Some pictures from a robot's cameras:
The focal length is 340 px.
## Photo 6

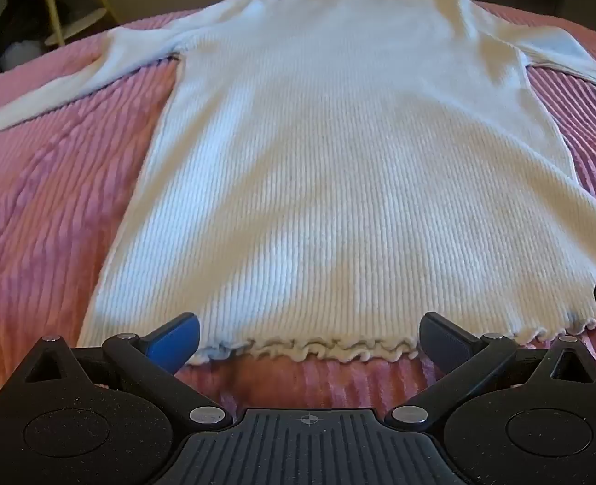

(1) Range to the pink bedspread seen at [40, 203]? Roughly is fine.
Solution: The camera sees the pink bedspread seen at [40, 203] at a depth of 24 cm.
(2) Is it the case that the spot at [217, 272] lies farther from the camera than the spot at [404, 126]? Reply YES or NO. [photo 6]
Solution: NO.
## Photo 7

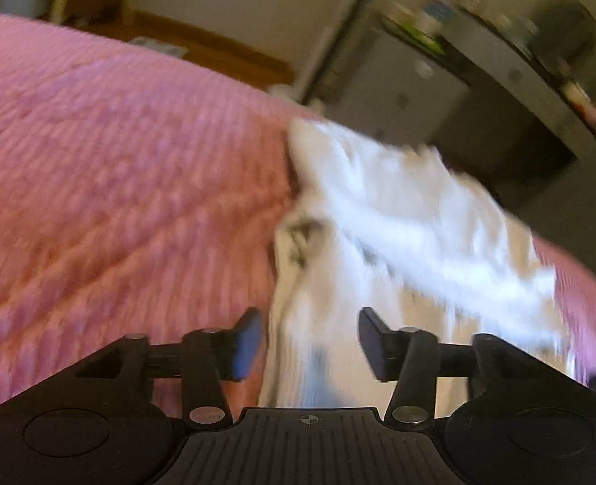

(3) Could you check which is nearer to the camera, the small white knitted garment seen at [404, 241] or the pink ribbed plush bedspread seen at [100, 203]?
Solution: In this photo, of the small white knitted garment seen at [404, 241] and the pink ribbed plush bedspread seen at [100, 203], the one closer to the camera is the pink ribbed plush bedspread.
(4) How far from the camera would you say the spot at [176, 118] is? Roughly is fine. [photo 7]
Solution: The spot at [176, 118] has a depth from the camera of 30 cm.
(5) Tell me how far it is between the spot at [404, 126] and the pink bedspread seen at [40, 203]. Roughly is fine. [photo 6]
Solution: distance from the spot at [404, 126] to the pink bedspread seen at [40, 203] is roughly 31 cm
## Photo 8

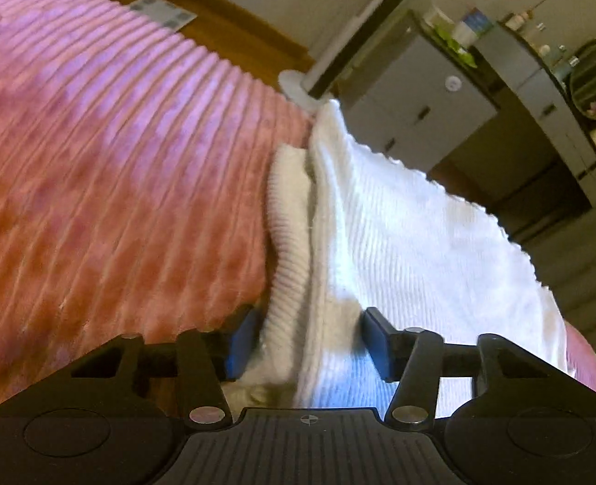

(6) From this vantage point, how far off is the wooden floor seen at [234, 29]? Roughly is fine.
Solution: The wooden floor seen at [234, 29] is at a depth of 130 cm.
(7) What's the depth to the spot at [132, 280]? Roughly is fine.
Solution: The spot at [132, 280] is at a depth of 14 cm.
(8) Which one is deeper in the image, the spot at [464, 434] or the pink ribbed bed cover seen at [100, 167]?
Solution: Between the pink ribbed bed cover seen at [100, 167] and the spot at [464, 434], the object deeper in the scene is the pink ribbed bed cover seen at [100, 167].
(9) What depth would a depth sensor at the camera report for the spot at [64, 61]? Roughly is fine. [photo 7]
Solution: The range from the camera to the spot at [64, 61] is 28 cm.
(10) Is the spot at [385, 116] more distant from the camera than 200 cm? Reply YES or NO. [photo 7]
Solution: NO.
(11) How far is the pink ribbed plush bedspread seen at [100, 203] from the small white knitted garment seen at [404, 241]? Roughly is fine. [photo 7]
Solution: The segment joining the pink ribbed plush bedspread seen at [100, 203] and the small white knitted garment seen at [404, 241] has a length of 24 cm.
